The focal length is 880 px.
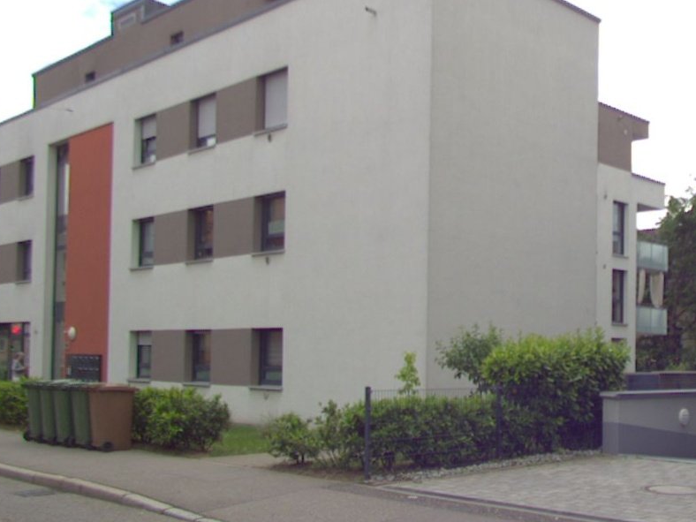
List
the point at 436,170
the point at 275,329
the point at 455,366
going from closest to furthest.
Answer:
1. the point at 455,366
2. the point at 436,170
3. the point at 275,329

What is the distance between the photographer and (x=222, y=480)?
11278 millimetres

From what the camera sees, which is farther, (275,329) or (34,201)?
(34,201)

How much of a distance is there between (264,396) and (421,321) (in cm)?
534

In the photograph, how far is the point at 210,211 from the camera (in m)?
23.6

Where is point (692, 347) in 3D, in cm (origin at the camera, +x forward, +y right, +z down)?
(3915, 1607, 386)

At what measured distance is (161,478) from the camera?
11.5m

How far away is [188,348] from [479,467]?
43.7 feet

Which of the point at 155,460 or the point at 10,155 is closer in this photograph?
the point at 155,460

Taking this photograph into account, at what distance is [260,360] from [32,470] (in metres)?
8.70

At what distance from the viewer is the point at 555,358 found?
1313cm

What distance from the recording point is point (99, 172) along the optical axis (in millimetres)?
28201

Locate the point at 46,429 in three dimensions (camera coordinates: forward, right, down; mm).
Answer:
(16066, -5026, 2838)

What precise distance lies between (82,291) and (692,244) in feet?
94.6

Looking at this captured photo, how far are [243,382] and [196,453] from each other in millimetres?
7159

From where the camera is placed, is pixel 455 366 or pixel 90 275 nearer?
pixel 455 366

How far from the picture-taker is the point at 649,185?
3680 centimetres

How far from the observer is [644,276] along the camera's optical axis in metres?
36.1

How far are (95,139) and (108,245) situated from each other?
3.33 meters

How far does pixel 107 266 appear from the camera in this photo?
89.8ft

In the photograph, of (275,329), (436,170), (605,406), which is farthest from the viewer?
(275,329)

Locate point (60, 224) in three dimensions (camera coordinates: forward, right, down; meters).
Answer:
(30.93, -9.07, -1.05)

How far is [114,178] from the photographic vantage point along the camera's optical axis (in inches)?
1078
